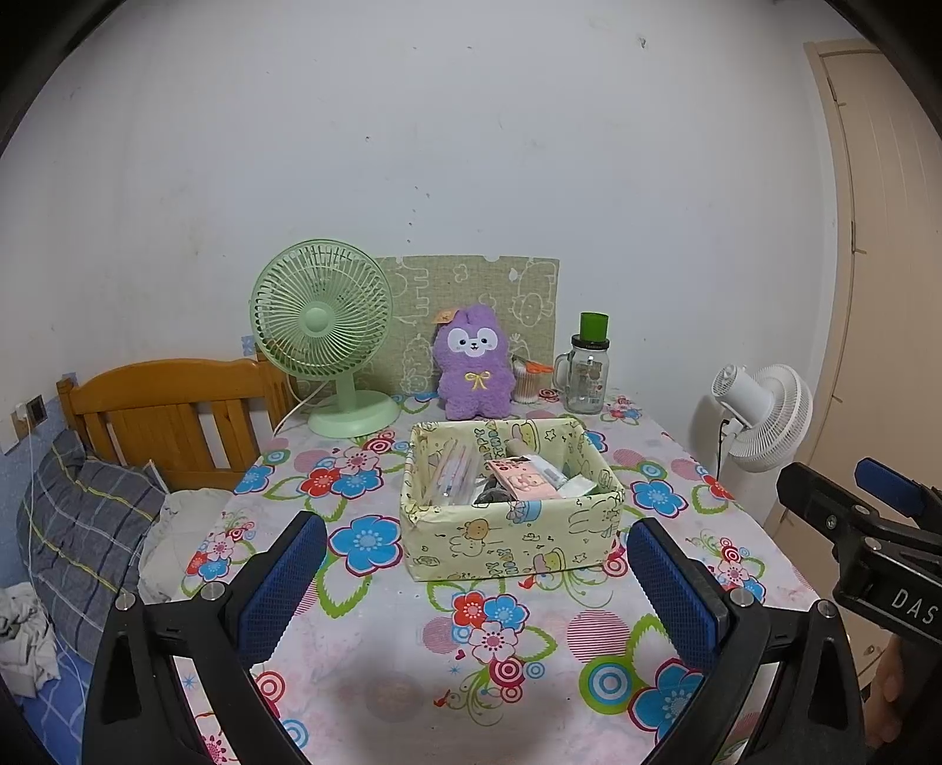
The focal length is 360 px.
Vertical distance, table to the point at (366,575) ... 0.0 cm.
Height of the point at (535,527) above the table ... 7.3 cm.
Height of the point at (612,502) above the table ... 9.2 cm.
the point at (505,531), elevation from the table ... 7.2 cm.
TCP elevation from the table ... 20.1 cm.
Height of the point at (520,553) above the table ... 4.1 cm.
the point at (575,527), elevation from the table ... 6.8 cm.
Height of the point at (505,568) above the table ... 2.1 cm.
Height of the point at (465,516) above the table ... 9.4 cm.
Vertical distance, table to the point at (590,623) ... 0.0 cm.
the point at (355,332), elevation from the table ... 18.2 cm.
